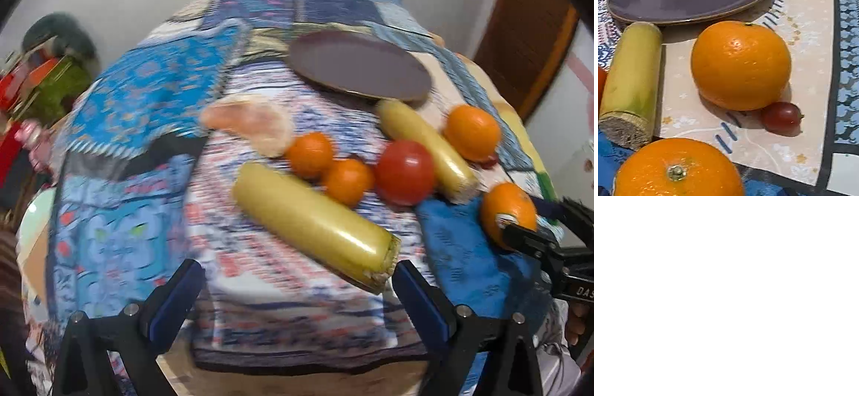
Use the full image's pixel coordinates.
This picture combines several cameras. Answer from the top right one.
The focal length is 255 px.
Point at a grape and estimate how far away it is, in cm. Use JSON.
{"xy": [784, 115], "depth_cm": 15.2}
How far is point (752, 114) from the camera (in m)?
0.168
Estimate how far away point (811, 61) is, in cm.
18.8
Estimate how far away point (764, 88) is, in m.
0.143
